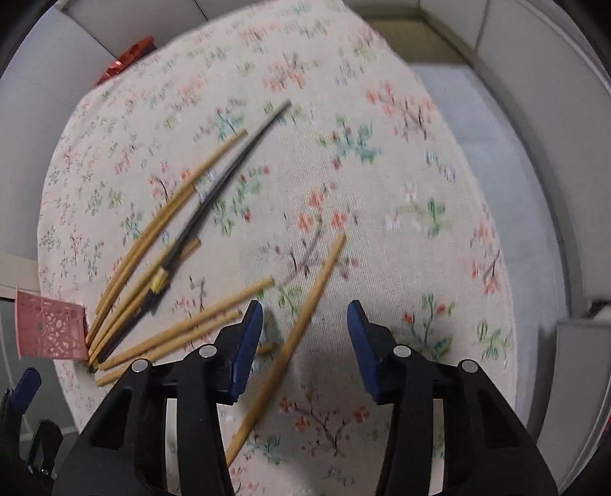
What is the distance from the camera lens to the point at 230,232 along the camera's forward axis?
15.3cm

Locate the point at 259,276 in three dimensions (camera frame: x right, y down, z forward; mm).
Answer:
(-28, 16, 142)

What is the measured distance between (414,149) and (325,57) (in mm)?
127

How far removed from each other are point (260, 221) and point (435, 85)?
0.18 meters

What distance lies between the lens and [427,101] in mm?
132

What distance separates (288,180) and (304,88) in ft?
0.29

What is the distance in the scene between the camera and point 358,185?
0.14 meters

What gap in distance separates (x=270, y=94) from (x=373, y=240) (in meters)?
0.15

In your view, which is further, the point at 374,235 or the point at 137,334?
the point at 137,334

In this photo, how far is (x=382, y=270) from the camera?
12.4cm

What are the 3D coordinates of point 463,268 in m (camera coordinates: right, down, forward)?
(0.089, 0.010, 0.111)

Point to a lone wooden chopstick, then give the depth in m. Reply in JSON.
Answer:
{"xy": [301, 317], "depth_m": 0.128}

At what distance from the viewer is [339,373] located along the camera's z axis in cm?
11.9

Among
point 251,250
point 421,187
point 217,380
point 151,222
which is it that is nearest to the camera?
point 217,380

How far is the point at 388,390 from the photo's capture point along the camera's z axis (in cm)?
6.5

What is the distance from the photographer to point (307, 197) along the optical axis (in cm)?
14.4

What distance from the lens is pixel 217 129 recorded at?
0.18m

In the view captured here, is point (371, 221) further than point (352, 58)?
No
